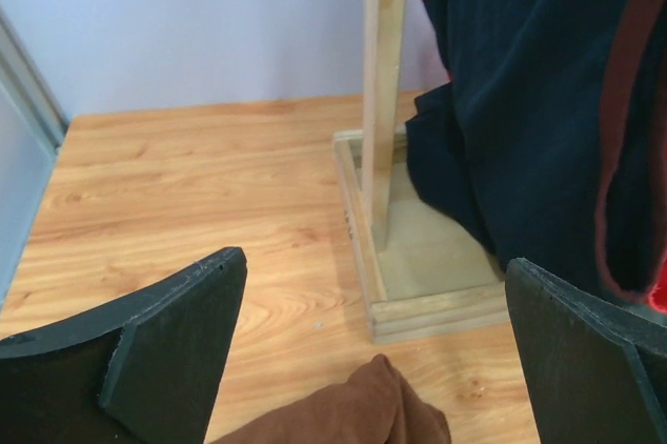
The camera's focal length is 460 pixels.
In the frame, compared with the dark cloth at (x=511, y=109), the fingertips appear lower.
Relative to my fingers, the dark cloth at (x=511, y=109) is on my right.
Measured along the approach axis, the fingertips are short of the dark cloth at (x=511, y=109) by 17.9 centimetres.
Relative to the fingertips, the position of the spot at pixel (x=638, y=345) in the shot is lower.
